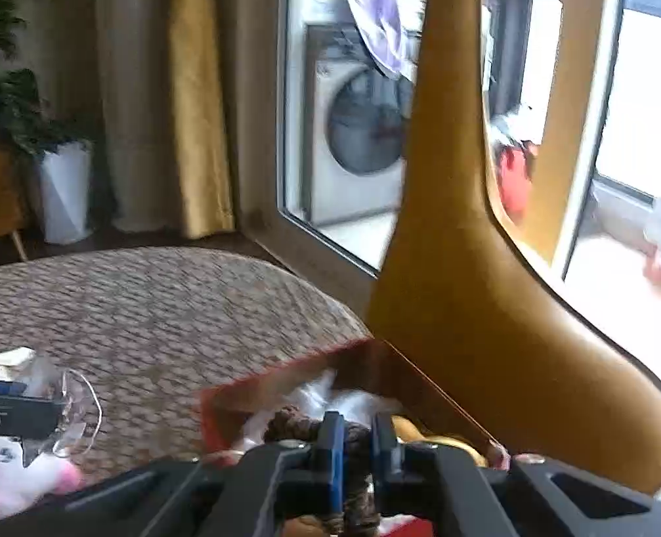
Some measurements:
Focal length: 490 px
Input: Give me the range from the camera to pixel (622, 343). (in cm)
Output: 57.0 cm
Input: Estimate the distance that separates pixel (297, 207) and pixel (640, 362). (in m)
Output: 1.456 m
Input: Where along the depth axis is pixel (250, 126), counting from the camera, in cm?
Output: 161.3 cm
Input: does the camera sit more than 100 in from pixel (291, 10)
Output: no
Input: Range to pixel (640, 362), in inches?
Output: 21.3 in
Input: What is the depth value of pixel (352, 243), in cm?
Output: 185.6 cm
